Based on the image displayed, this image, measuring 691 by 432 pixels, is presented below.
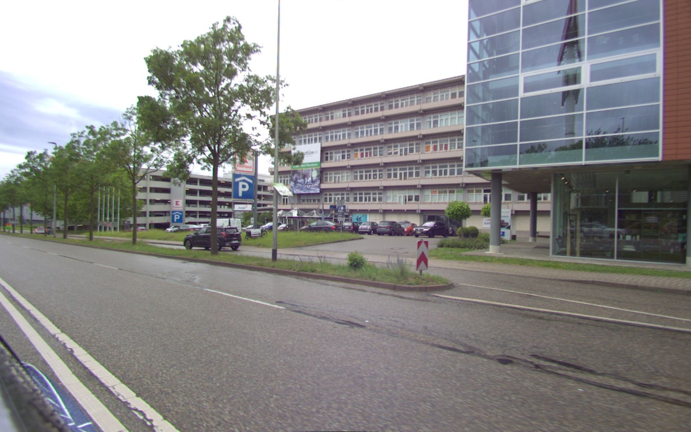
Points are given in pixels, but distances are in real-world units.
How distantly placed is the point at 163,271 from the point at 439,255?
12.4 m

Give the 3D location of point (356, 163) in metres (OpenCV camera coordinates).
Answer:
(3.22, -9.71, 70.12)

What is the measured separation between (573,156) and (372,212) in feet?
175

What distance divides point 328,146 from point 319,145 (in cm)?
224

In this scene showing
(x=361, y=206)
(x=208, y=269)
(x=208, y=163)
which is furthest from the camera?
(x=361, y=206)

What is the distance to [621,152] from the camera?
1505cm

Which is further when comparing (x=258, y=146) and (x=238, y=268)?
(x=258, y=146)

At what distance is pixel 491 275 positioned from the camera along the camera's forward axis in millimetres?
11559

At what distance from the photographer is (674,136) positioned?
1341 cm

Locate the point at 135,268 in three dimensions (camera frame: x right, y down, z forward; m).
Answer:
(-7.63, 1.94, 13.39)

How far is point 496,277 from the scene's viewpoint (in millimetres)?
11302

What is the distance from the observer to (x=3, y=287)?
28.1 feet

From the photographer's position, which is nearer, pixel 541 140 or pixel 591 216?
pixel 541 140

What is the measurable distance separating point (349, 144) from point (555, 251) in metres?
54.2

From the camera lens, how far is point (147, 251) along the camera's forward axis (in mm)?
20460

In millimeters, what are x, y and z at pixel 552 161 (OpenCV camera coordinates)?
(9748, -2366, 16456)

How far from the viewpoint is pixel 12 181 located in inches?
2146

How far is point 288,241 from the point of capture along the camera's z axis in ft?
88.2

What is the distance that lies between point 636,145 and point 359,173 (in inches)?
2263

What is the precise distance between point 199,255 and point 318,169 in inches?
2322

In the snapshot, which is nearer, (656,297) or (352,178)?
(656,297)

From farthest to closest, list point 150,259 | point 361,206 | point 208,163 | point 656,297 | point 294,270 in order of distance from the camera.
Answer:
point 361,206, point 208,163, point 150,259, point 294,270, point 656,297

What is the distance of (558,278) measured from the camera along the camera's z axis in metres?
11.0
